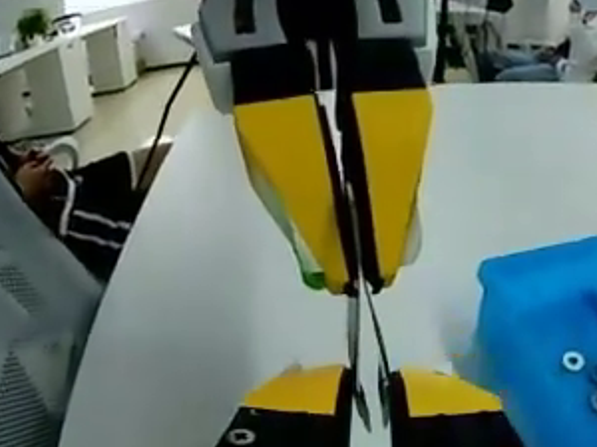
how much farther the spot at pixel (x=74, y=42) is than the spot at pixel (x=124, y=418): 253.7 cm
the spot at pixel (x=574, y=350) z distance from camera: 22.6 cm
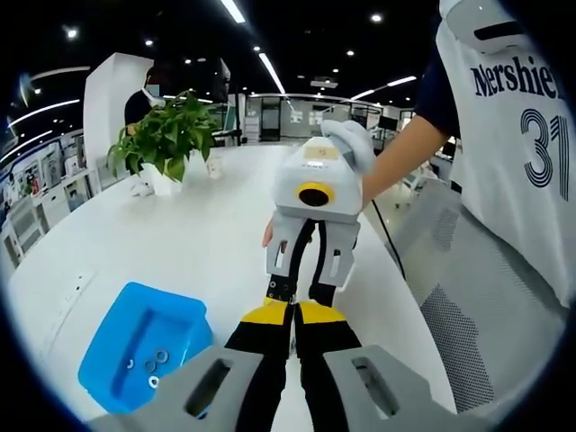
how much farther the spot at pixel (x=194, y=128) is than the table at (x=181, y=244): 13.8 cm
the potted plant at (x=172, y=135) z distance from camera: 39.1 cm
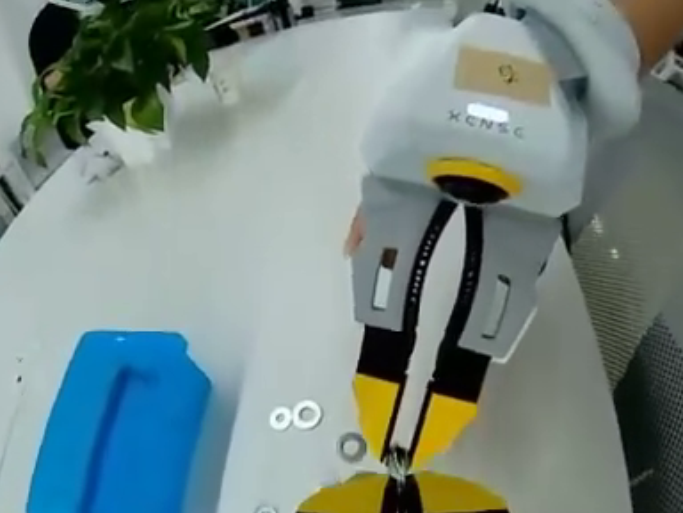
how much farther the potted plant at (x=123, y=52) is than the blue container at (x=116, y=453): 18.9 cm
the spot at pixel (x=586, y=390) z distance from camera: 19.1 cm
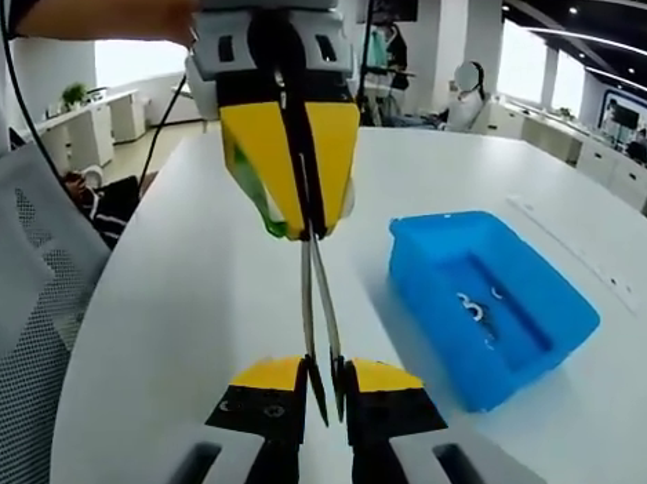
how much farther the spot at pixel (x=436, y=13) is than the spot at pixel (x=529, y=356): 293.2 cm
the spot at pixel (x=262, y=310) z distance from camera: 22.1 cm
